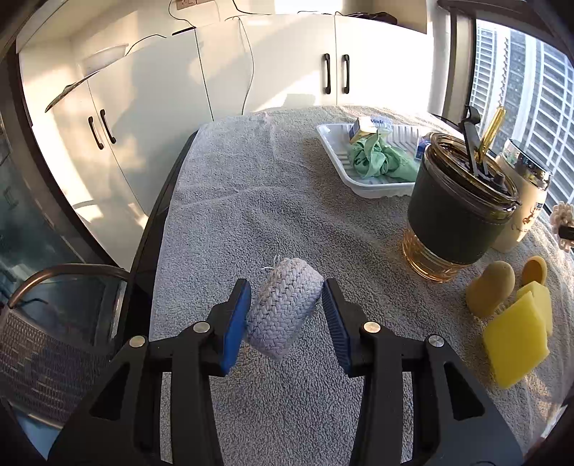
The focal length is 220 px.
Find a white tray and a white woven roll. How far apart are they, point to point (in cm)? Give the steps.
White tray: at (333, 134), depth ≈ 34.9 cm
White woven roll: at (290, 293), depth ≈ 10.4 cm
Offset across the image ≈ 20.9 cm
Depth offset = 34.9 − 10.4 = 24.5 cm
Distance = √(offset across the image² + depth offset²) = √(20.9² + 24.5²) = 32.2 cm
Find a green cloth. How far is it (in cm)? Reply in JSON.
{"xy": [373, 157], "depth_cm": 24.5}
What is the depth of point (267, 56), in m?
0.46
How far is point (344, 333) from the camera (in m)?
0.08
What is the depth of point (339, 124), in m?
0.34
